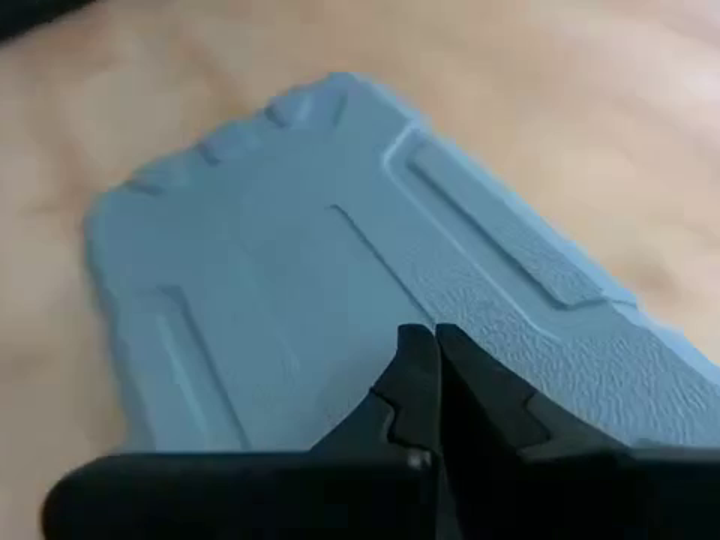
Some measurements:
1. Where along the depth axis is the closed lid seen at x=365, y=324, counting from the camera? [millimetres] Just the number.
120
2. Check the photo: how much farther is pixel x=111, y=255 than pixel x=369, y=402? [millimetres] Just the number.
71
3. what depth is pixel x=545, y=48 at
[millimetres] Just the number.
180
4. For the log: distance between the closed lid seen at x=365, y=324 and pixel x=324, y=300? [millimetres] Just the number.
12
